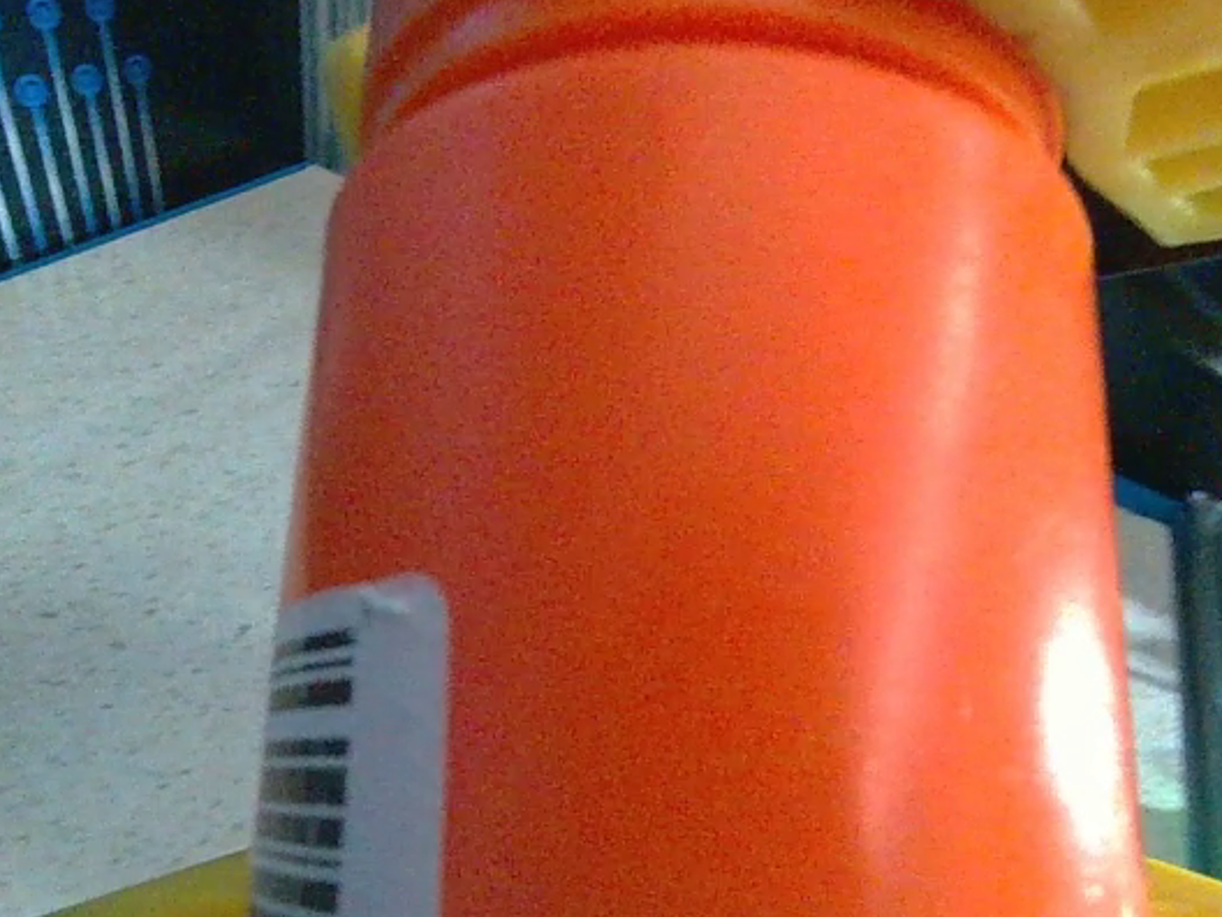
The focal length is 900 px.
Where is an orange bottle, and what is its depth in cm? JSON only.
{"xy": [707, 373], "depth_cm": 4.8}
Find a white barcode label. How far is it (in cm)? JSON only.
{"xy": [346, 848], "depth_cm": 4.9}
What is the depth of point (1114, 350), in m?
0.620
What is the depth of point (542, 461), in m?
0.048
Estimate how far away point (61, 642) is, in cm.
35.9
